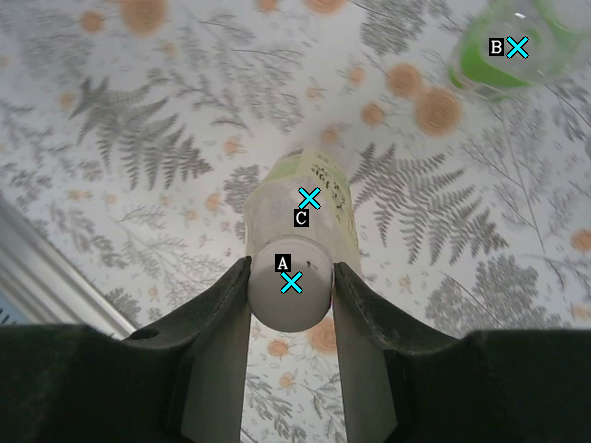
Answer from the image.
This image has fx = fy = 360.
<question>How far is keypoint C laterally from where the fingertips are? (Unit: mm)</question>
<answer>7 mm right</answer>
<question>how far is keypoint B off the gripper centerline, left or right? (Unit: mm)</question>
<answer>133 mm right</answer>
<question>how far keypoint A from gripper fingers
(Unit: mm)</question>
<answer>19 mm</answer>
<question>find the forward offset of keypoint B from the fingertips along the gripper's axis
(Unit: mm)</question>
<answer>137 mm</answer>
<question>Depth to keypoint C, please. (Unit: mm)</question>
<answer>165 mm</answer>
